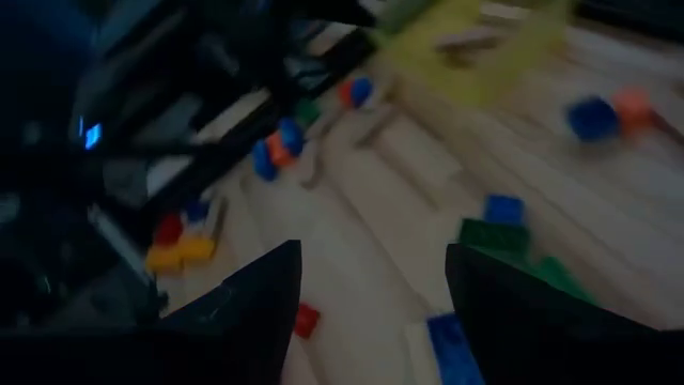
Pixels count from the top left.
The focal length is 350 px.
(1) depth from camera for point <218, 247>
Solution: 53.7 centimetres
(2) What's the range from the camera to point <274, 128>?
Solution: 62.3 centimetres
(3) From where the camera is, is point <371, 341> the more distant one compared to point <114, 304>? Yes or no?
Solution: no
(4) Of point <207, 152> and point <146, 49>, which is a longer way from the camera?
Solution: point <146, 49>
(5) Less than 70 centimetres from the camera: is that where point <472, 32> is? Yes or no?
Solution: yes
